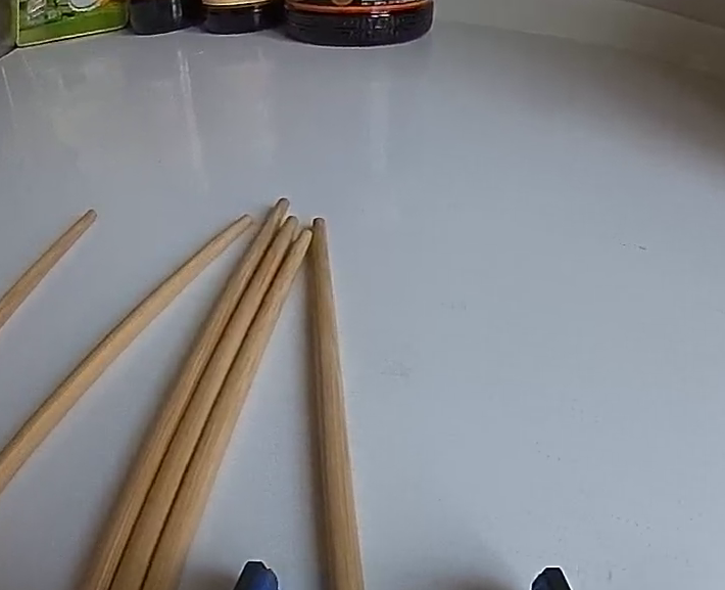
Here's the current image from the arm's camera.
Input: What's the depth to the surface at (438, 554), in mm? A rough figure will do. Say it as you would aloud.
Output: one hundred twenty-six millimetres
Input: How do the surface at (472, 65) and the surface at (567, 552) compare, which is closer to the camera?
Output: the surface at (567, 552)
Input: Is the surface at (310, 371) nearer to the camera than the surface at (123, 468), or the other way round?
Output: the surface at (123, 468)
